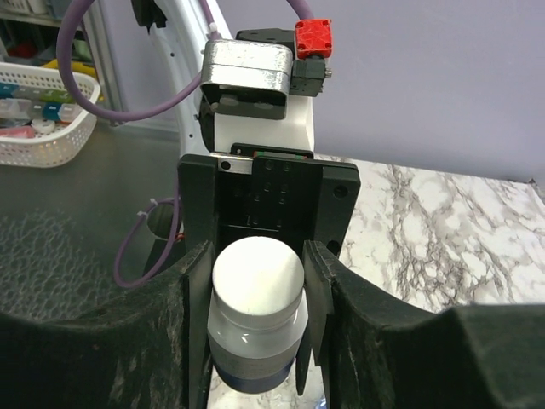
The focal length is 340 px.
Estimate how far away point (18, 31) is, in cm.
209.5
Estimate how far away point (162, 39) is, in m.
0.445
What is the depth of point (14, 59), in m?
2.040
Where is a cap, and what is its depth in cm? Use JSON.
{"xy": [258, 274], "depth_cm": 14.0}
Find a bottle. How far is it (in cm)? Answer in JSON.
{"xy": [258, 315], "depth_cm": 12.9}
